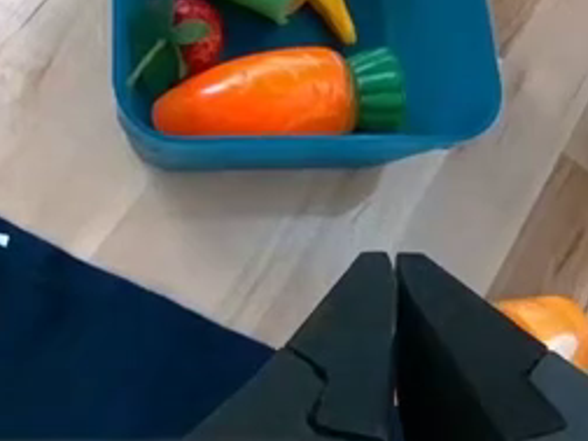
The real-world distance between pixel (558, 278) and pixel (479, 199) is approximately 2 inches.
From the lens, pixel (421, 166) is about 12 inches away.
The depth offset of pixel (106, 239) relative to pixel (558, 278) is -2 inches.
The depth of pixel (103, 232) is 11 inches.
